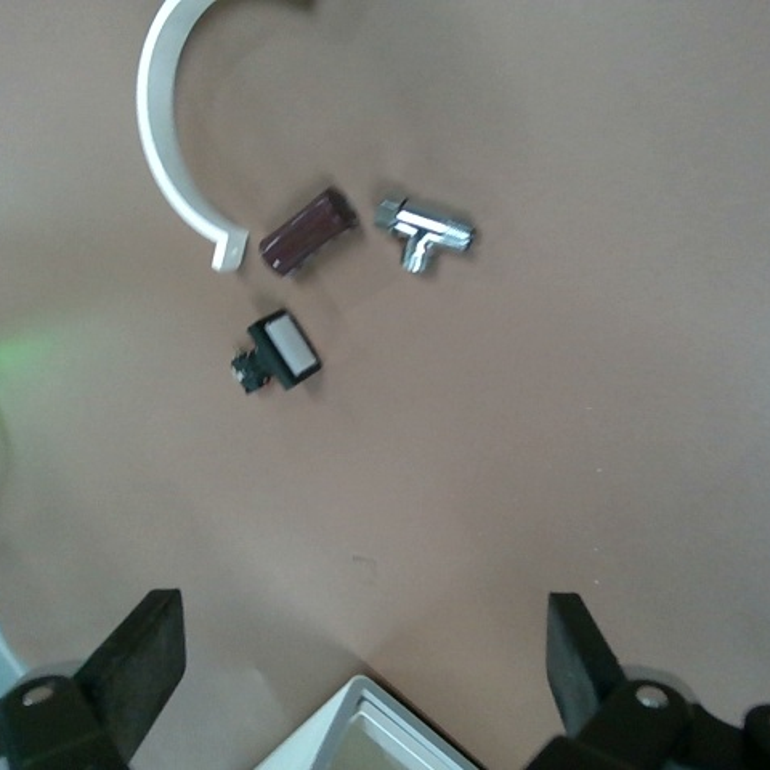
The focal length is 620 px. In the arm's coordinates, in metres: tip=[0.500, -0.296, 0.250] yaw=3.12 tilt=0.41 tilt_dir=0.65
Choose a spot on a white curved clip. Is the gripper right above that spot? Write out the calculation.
White curved clip: at (201, 212)
Going straight down, the gripper lands at: (518, 360)
Offset right in the picture: about -0.217 m
Offset up in the picture: about 0.091 m
Picture right, in the arm's axes = (cos(yaw), sin(yaw)) = (cos(3.12), sin(3.12)) = (-1.000, 0.022)
Picture up, in the arm's axes = (-sin(yaw), cos(yaw)) = (-0.022, -1.000)
Move = offset right * picture right + offset up * picture up = -0.217 * (-1.000, 0.022) + 0.091 * (-0.022, -1.000) = (0.215, -0.096) m
Target = tip + move = (0.500, -0.296) + (0.215, -0.096) = (0.715, -0.392) m
Distance to move = sqrt(0.215^2 + (-0.096)^2) = 0.235 m
Lined up (within 0.02 m)? 0.235 >= 0.02, so no
